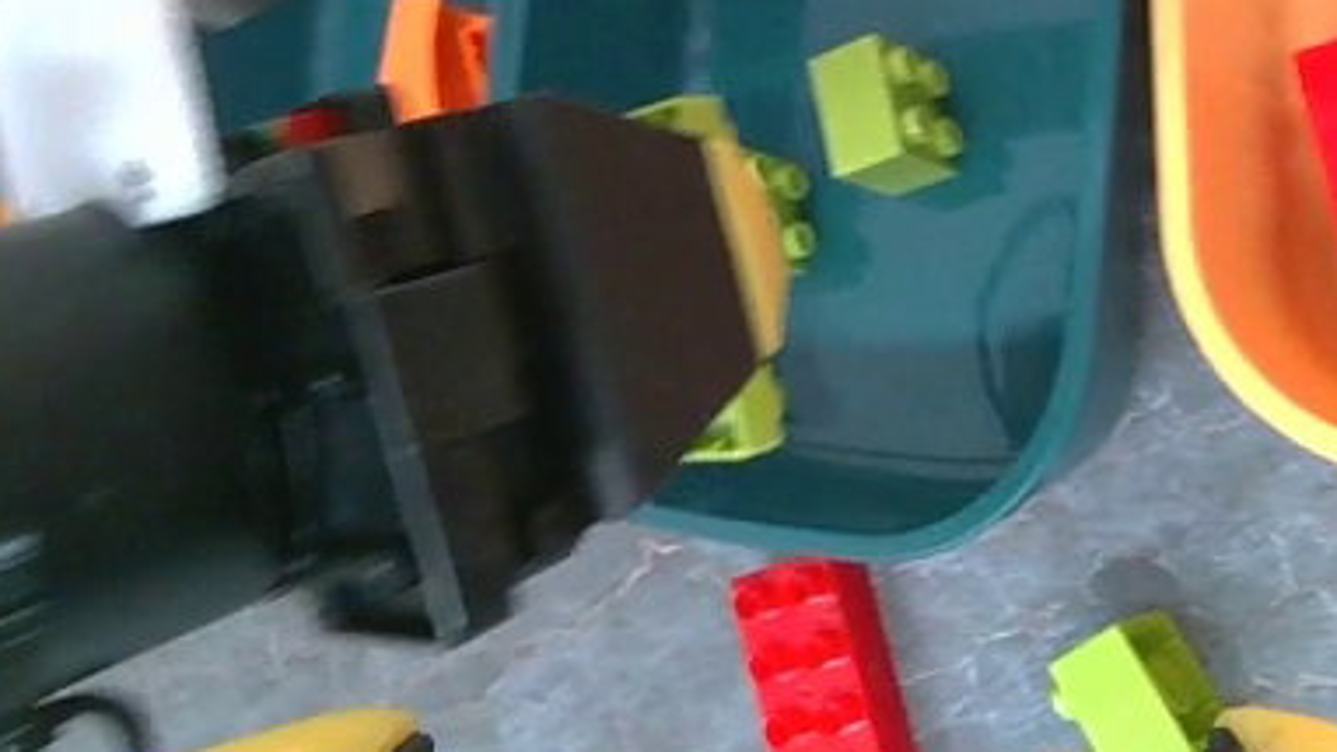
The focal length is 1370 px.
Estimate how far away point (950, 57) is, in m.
0.359
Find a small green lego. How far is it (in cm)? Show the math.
Position in the image: (890, 131)
Edges: (867, 36), (906, 189)
Size in the image = √((906 - 867)² + (189 - 36)²) = 158 px
Real size ≈ 3.9 cm
Depth = focal length · real size / size in the image = 1370 · 3.9 / 158 = 33.8 cm
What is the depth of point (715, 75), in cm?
39.9
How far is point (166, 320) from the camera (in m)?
0.158
